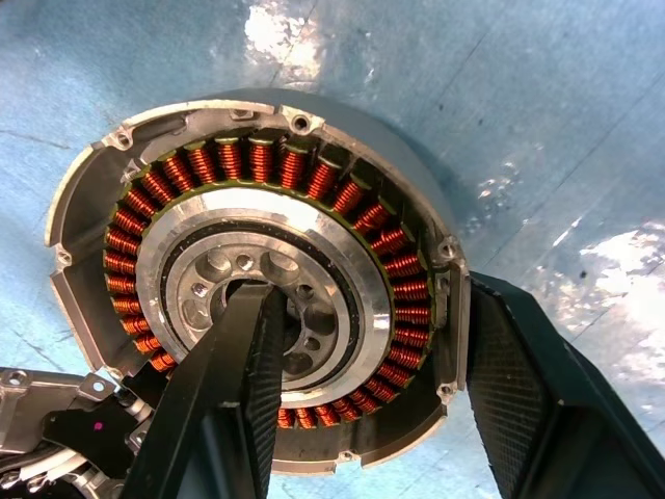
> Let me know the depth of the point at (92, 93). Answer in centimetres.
It's 11.9 centimetres away.
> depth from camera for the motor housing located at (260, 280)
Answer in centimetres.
9.4 centimetres.
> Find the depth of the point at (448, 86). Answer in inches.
Its depth is about 3.9 inches.
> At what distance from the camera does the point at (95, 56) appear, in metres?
Estimated at 0.115 metres.
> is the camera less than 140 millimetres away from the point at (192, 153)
Yes.
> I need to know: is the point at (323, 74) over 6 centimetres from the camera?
Yes.
